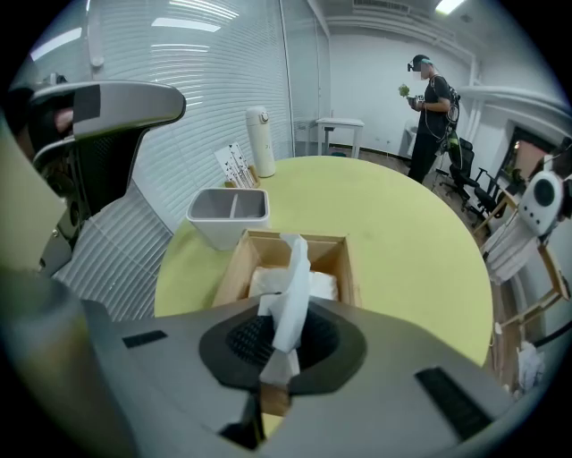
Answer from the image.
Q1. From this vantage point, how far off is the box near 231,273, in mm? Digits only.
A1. 117

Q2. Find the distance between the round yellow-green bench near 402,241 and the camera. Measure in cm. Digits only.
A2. 20.7

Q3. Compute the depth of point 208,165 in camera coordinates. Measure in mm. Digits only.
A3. 473

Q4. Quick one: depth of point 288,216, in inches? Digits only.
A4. 11.0

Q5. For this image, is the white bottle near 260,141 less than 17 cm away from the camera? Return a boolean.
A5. false

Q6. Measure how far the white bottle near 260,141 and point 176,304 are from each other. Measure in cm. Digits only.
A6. 41.0

